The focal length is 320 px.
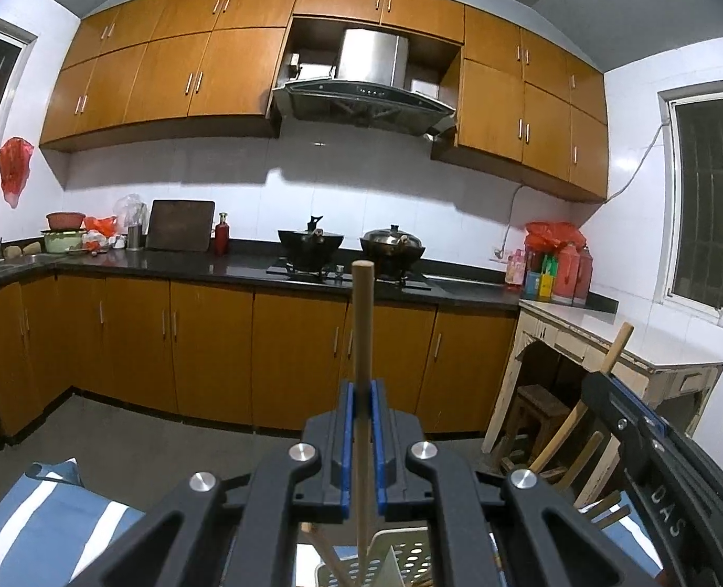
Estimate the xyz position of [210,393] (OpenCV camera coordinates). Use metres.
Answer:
(-0.700, 0.456, 1.317)

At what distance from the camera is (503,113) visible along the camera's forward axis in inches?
55.07

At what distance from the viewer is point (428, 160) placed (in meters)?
1.78

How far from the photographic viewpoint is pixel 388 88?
1.24 m

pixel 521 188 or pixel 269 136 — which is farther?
pixel 521 188

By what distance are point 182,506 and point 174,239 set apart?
191.8cm

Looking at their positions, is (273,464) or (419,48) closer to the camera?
(273,464)

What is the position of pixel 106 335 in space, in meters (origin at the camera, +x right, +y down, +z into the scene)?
(-1.236, 0.182, 1.188)

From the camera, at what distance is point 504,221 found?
1.90 metres

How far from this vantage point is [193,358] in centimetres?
127.0

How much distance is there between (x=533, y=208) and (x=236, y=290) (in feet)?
6.19

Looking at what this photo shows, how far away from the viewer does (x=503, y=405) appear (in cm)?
138.9

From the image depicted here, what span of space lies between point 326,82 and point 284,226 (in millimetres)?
836

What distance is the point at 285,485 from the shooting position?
6.3 centimetres

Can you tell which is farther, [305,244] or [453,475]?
[305,244]

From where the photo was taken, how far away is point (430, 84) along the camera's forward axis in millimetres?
1679

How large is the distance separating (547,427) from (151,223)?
226.8cm

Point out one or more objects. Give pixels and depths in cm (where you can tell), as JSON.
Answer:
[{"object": "white perforated utensil holder", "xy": [405, 556], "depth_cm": 20.9}, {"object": "wooden chopstick", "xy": [363, 336]}]
